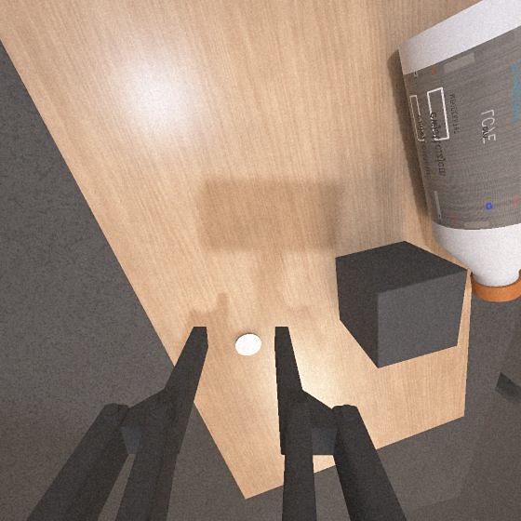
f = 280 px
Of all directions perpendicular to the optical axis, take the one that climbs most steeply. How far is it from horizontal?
24°
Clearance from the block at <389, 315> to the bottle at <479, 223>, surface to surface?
0.008m
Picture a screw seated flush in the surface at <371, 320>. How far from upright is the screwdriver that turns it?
90°
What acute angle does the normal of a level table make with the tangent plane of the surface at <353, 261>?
0°
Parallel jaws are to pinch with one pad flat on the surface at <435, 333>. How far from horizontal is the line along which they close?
90°
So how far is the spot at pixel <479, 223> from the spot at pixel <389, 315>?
0.075m
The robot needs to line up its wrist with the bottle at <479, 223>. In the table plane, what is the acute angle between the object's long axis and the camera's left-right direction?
65°
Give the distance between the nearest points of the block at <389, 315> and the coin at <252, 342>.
0.070m
